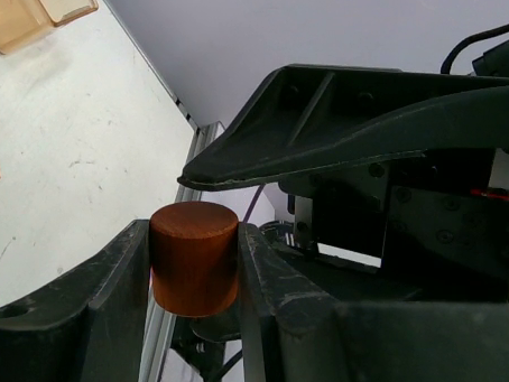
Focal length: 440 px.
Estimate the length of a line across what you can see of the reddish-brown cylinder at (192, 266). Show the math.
Actual size: about 3.8 cm
Endpoints: (192, 316), (194, 202)
Apparent size = sqrt((194 - 192)^2 + (316 - 202)^2) = 114 px
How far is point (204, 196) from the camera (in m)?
0.619
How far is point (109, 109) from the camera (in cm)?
48.3
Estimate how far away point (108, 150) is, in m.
0.460
